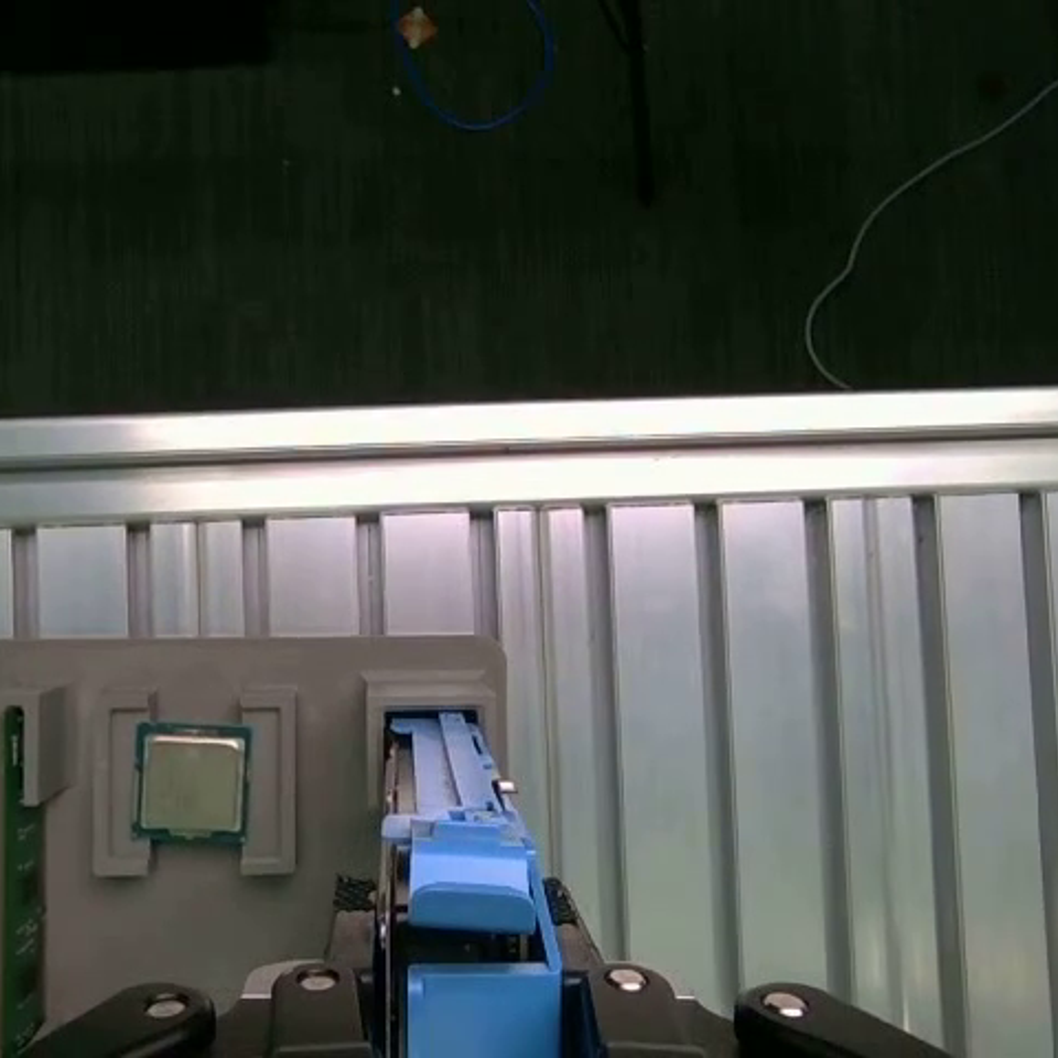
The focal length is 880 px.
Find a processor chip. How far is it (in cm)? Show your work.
Pixel: (190, 799)
Edges: (190, 839), (193, 725)
Span in pixels = sqrt((193 - 190)^2 + (839 - 725)^2) = 114 px
Physical span: about 3.6 cm
Depth = focal length * physical span / span in pixels = 880 * 3.6 / 114 = 27.8 cm
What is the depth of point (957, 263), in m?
1.174
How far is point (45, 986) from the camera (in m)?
0.284
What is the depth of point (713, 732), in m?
0.305
